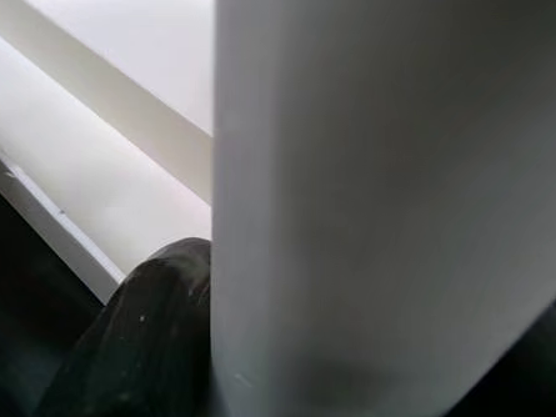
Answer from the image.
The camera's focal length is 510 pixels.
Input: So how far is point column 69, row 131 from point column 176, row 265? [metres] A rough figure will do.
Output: 0.14 m
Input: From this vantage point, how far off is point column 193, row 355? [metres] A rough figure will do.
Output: 0.06 m
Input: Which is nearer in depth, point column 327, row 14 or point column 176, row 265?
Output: point column 327, row 14
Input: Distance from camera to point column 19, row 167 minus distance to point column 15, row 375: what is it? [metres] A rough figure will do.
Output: 0.05 m
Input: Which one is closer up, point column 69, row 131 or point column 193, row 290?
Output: point column 193, row 290
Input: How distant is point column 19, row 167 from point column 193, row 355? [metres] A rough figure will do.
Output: 0.15 m
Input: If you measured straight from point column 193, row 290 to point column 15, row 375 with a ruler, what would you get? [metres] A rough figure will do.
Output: 0.09 m
